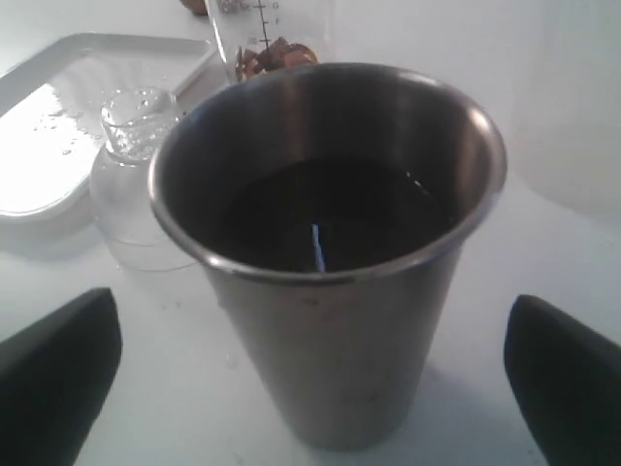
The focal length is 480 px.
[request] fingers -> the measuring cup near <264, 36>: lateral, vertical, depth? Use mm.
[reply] 27 to the left, then 72 up, then 223 forward
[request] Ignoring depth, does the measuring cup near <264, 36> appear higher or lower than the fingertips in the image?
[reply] higher
